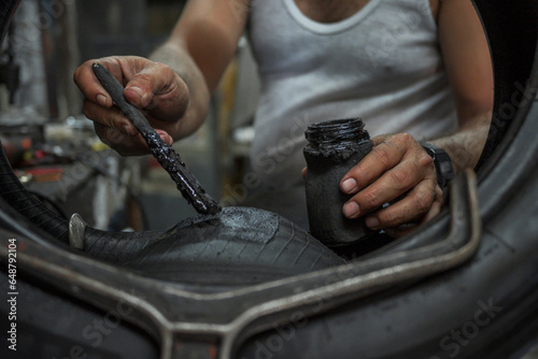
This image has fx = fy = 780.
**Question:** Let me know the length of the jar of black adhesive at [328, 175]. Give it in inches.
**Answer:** 4.6 inches

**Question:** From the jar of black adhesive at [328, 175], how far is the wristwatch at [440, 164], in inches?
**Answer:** 6.3 inches

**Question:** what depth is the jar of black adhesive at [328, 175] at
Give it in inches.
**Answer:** 28.8 inches

